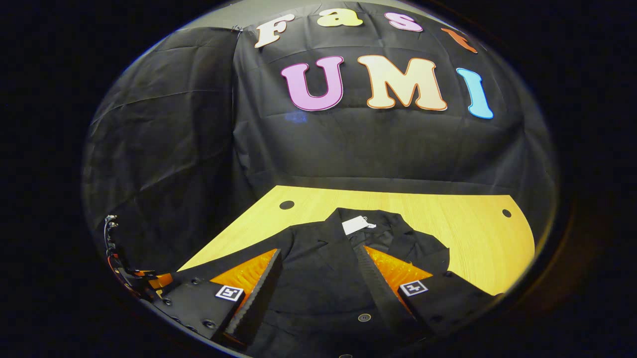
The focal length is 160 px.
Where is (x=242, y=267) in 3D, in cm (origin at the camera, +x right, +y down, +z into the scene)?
(-5.6, 6.4, 10.5)

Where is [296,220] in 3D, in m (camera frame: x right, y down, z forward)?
(-0.055, 0.089, 0.491)

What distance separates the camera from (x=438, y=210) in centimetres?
40.9

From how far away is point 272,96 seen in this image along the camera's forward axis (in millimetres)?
664

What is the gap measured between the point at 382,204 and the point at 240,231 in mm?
463

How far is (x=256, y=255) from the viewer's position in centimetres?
34.6

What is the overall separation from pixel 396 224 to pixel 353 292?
0.22 meters

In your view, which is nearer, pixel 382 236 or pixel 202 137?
pixel 382 236

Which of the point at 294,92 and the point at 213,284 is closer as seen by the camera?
the point at 213,284

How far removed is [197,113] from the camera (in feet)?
1.78

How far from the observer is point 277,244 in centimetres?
38.2

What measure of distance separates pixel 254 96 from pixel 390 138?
731 millimetres

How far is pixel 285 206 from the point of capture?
58.1 cm

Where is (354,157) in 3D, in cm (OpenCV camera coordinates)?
(17.8, -19.2, 71.0)

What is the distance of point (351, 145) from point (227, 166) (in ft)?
2.18

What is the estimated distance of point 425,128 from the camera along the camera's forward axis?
50.8 cm

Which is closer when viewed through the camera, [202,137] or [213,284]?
[213,284]

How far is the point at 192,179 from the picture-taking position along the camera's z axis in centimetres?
59.1

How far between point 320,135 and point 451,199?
62.9 centimetres

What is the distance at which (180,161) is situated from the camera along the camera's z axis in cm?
51.7

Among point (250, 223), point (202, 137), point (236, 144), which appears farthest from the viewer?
point (236, 144)

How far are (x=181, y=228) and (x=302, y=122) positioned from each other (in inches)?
30.90

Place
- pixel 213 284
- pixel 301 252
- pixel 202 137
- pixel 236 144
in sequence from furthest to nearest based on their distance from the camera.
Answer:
pixel 236 144, pixel 202 137, pixel 301 252, pixel 213 284
